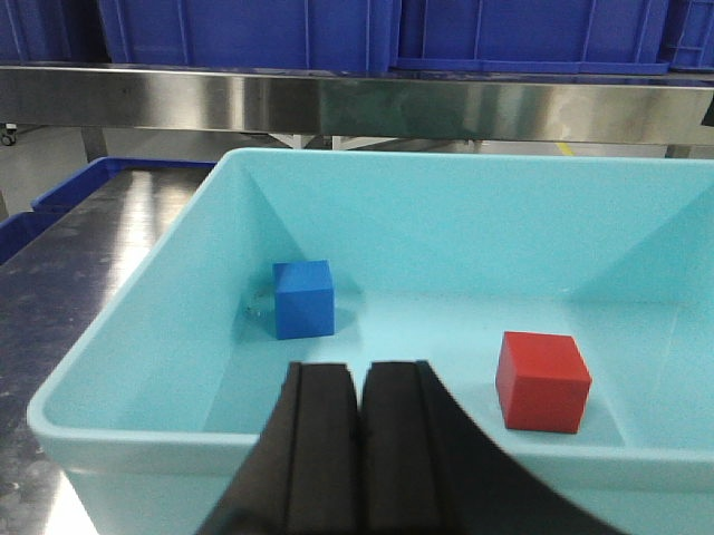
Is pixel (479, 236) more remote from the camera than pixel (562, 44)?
No
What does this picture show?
A dark gripper reaches over a light blue tray that holds a blue block and a red block.
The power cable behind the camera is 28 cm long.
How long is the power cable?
28 cm
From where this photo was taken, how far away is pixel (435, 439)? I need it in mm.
83 mm
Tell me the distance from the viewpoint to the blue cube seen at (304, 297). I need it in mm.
323 mm
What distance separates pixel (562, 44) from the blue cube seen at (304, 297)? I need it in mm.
502 mm
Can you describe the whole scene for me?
A pale blue tray with one blue block and one red block sits on a dark, shiny surface, with dark gripper fingers at the bottom of the view. Behind it is a metallic rail or table edge, and a row of dark blue containers runs along the top. Another blue item is partly visible at the left.
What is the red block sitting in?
A light blue tray
